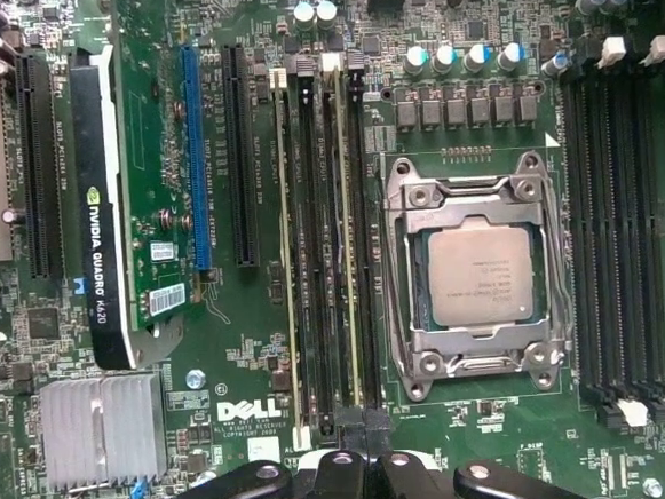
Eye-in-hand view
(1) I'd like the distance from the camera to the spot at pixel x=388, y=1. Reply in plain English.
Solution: I'd estimate 19.0 centimetres.
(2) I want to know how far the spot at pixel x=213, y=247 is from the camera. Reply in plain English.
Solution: The camera is 19.1 centimetres from the spot at pixel x=213, y=247.
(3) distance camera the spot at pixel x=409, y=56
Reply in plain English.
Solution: Estimated at 18.6 centimetres.
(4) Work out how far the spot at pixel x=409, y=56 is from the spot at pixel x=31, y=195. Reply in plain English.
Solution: Best guess: 16.2 centimetres.
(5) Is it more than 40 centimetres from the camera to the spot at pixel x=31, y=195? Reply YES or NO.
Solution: NO
